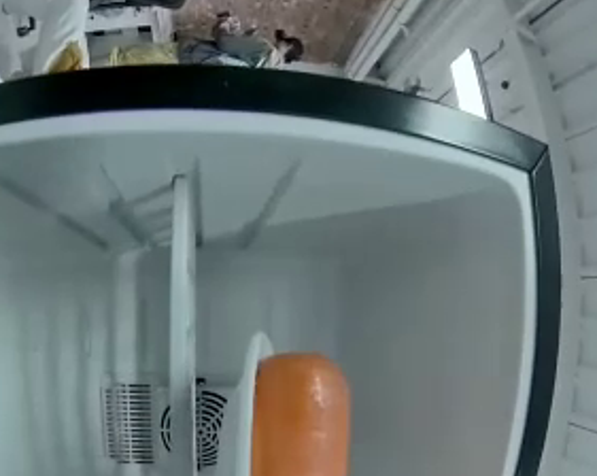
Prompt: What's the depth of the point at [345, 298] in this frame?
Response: 31.1 centimetres.

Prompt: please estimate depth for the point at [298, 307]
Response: 31.4 centimetres.

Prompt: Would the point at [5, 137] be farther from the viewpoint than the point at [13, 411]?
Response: No.

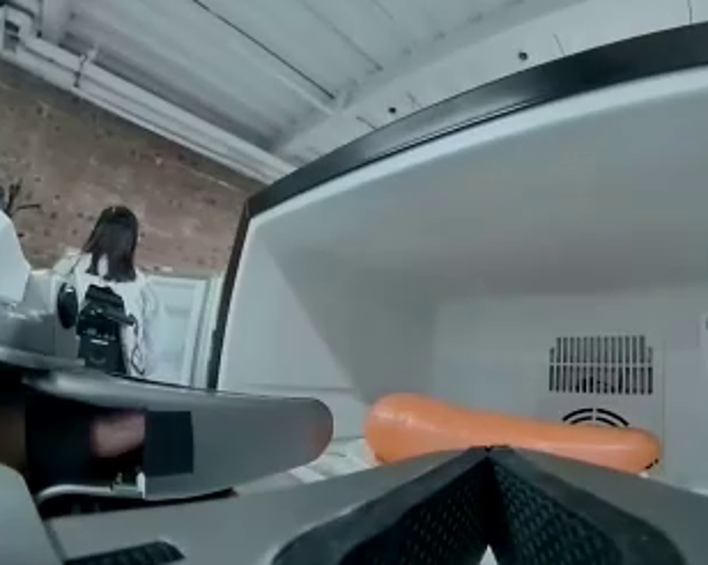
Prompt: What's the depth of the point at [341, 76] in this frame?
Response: 218.9 centimetres.

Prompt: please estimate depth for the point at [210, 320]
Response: 179.9 centimetres.

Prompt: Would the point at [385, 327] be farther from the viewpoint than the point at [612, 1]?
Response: No.

